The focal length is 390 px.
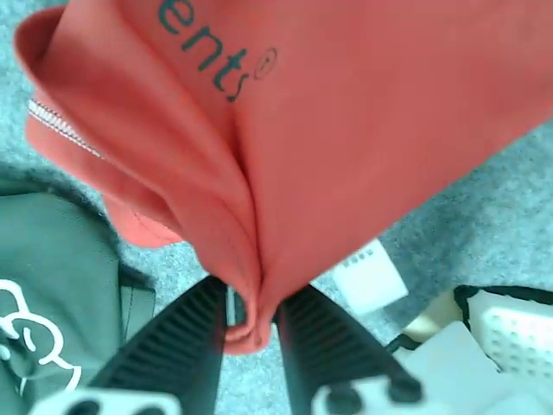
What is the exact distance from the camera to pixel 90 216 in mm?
187

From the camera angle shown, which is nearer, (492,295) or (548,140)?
(548,140)

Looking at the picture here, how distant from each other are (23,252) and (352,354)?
0.505 ft

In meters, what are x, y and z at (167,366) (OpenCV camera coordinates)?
(-0.024, 0.034, 0.086)

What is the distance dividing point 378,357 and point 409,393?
1.2cm

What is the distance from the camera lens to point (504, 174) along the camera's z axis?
0.192 metres

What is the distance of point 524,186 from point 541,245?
0.039m

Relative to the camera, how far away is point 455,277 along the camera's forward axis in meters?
0.216

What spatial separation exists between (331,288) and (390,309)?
3.7cm

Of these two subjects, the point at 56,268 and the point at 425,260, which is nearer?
the point at 56,268

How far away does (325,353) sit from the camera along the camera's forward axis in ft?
0.299

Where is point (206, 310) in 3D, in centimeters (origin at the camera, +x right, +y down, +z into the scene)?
(-1.9, 2.8, 10.6)

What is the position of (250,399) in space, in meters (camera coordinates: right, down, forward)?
(-0.016, 0.121, 0.249)

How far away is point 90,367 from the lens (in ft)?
0.636

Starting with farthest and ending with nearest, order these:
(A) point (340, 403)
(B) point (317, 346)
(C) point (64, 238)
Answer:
1. (C) point (64, 238)
2. (B) point (317, 346)
3. (A) point (340, 403)

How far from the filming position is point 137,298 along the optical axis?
0.665 feet

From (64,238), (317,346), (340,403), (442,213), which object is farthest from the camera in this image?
(442,213)

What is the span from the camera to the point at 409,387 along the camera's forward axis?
75 millimetres

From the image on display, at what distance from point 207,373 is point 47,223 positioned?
12.4 centimetres

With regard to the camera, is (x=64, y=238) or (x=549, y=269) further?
(x=549, y=269)

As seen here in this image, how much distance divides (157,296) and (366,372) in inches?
6.14

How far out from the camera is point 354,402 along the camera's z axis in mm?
73

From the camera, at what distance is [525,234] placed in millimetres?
207
